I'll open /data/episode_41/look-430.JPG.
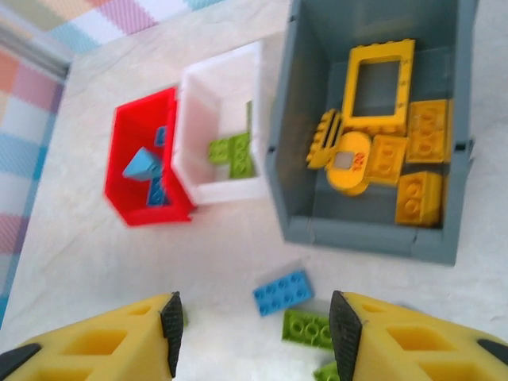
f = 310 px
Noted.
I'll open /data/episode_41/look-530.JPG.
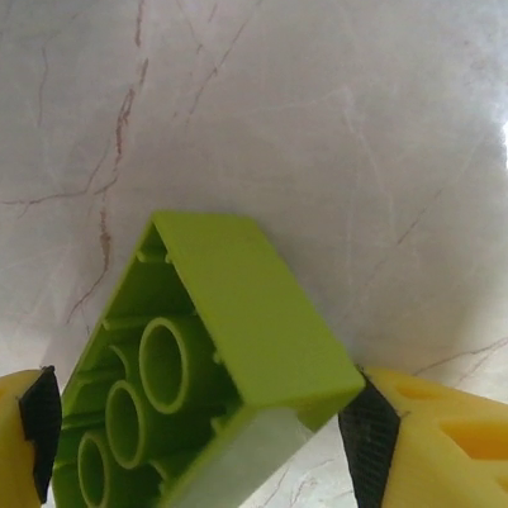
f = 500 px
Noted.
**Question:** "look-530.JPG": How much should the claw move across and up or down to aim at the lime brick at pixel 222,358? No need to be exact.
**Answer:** Right 0 centimetres / up 3 centimetres.

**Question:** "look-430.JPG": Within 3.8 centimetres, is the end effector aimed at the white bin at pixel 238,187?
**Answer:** No.

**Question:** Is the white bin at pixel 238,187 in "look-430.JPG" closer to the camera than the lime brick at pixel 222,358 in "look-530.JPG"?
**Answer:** No.

